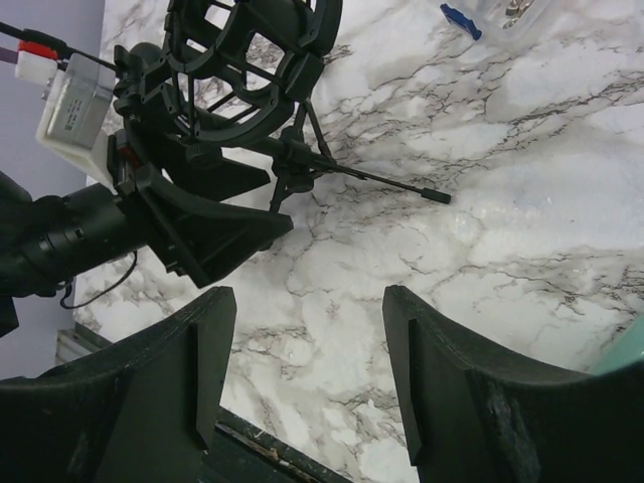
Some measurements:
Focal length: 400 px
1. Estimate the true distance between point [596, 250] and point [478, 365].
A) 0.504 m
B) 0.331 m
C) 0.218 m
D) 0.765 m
C)
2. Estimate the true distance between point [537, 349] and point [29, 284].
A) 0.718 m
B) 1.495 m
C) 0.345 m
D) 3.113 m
C)
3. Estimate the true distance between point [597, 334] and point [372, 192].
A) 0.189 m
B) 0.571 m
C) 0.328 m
A)
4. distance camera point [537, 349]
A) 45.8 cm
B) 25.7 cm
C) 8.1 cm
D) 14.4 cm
B)
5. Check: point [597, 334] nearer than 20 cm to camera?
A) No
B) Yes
A)
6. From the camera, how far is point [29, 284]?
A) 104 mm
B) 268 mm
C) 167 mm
B)
